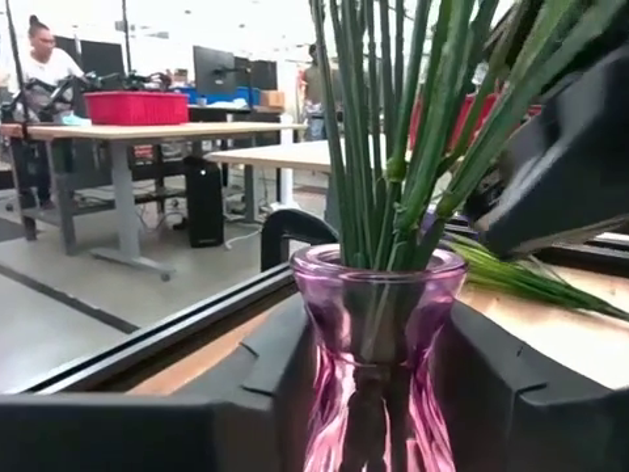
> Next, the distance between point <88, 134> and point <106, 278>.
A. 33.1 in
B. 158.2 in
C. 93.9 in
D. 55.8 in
A. 33.1 in
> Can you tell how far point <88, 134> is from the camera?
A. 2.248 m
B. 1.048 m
A. 2.248 m
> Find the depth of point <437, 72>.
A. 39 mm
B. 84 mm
B. 84 mm
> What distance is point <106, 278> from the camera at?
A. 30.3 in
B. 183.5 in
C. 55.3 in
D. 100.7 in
D. 100.7 in
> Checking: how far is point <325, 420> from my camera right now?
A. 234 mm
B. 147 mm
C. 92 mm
C. 92 mm
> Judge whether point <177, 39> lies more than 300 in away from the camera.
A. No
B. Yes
A. No
